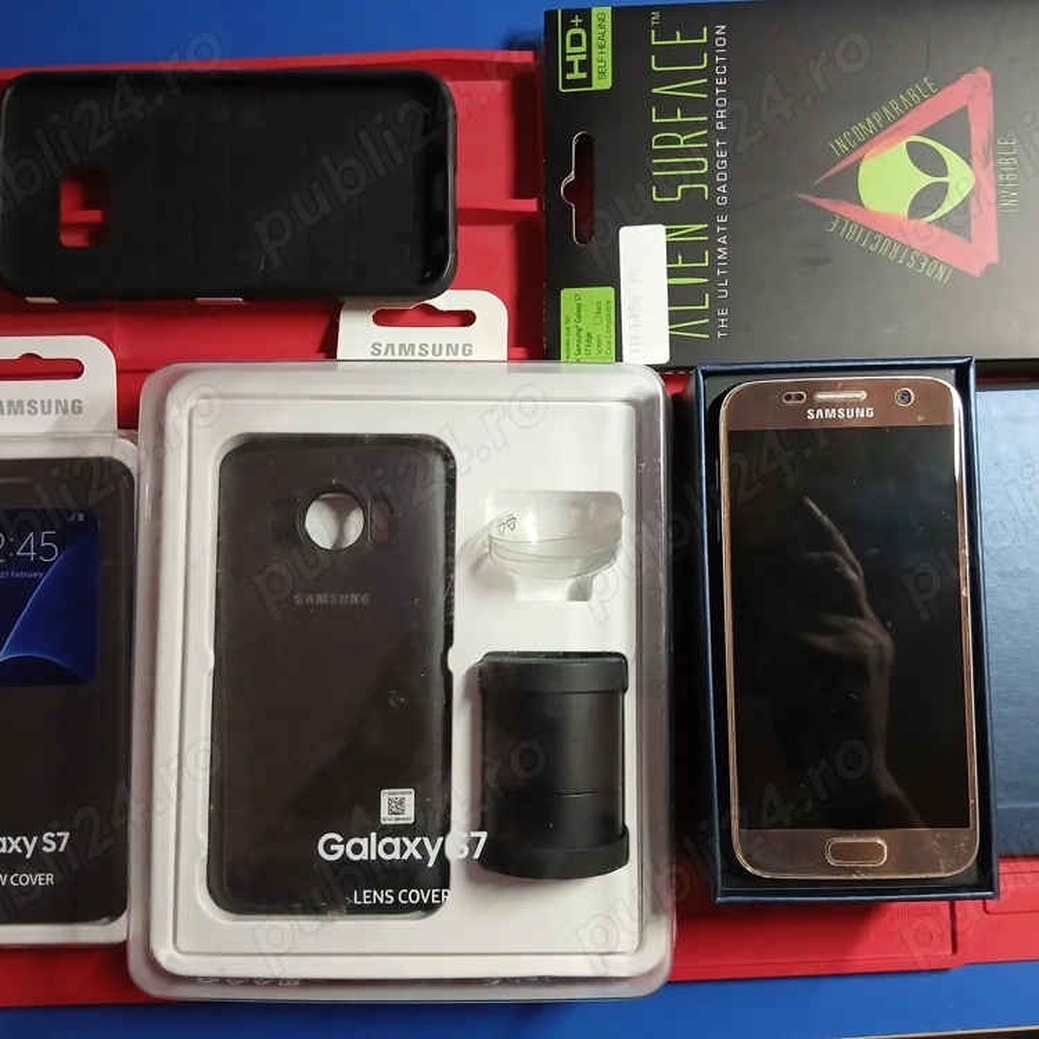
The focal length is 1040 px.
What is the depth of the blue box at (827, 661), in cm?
31.6
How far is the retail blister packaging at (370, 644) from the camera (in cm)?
31.7
